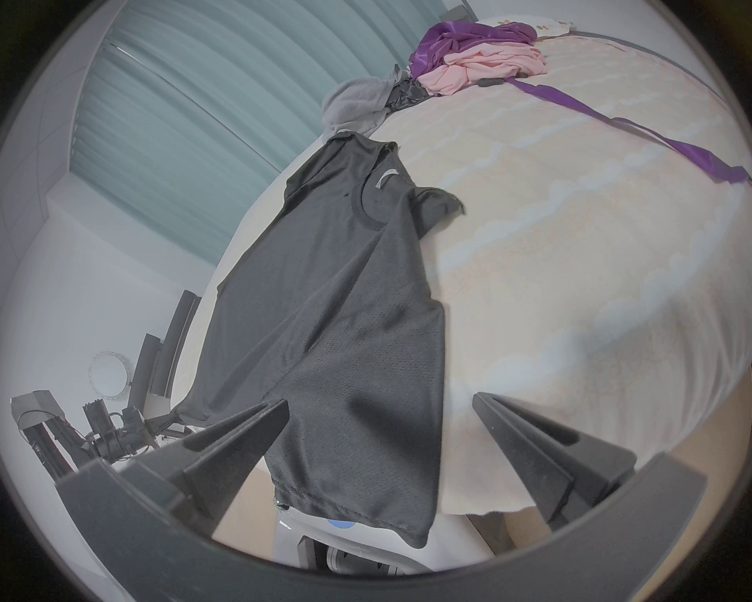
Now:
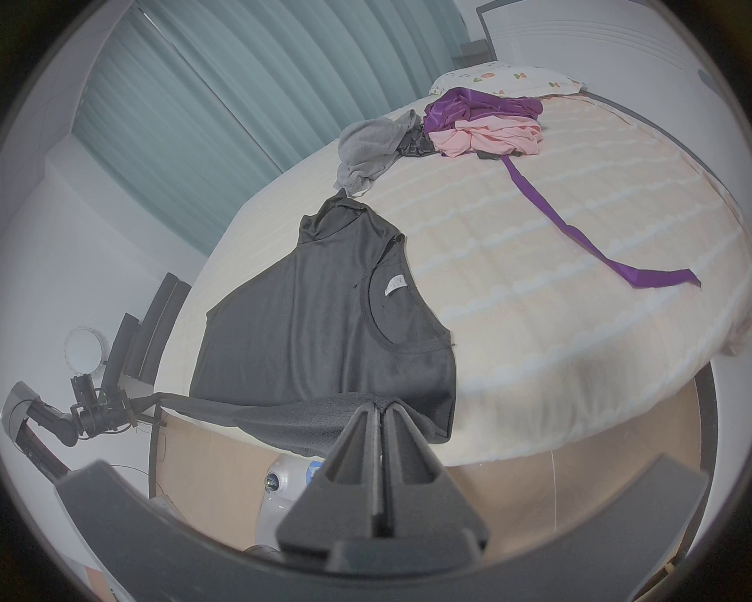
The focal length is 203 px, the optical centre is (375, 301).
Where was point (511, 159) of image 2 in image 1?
[518, 80]
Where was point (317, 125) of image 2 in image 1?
[308, 120]
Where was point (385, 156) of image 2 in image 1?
[375, 113]
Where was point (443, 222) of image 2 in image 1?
[451, 141]
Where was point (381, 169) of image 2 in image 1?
[372, 127]
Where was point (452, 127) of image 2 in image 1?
[442, 63]
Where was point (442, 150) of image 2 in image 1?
[437, 91]
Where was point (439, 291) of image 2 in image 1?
[465, 209]
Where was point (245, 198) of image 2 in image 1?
[249, 206]
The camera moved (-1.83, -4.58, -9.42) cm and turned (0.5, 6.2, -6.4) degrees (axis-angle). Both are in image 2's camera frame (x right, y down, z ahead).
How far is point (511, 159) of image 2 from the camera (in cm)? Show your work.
Match in image 1: (518, 80)
Lens distortion: too large to triangulate
Depth: about 28.5 cm
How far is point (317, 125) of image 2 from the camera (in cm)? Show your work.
Match in image 1: (308, 120)
Lens distortion: too large to triangulate
Depth: about 115.9 cm
